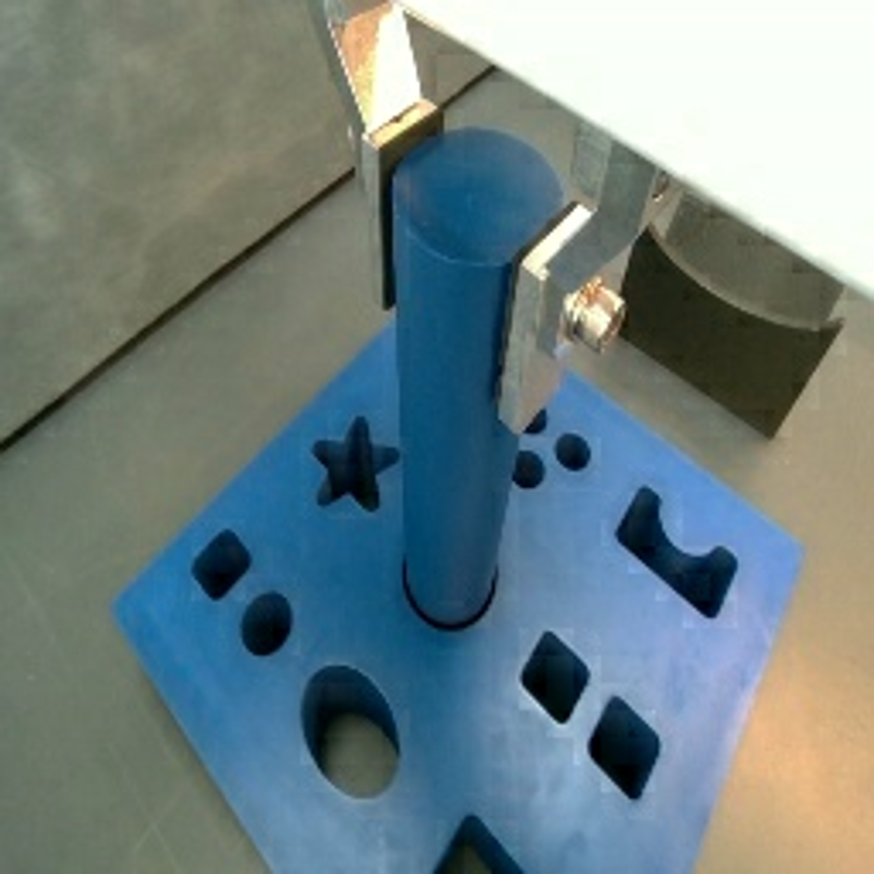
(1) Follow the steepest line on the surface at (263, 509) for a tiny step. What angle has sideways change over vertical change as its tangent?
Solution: about 89°
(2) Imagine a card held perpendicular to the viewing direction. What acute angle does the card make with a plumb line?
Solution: about 52°
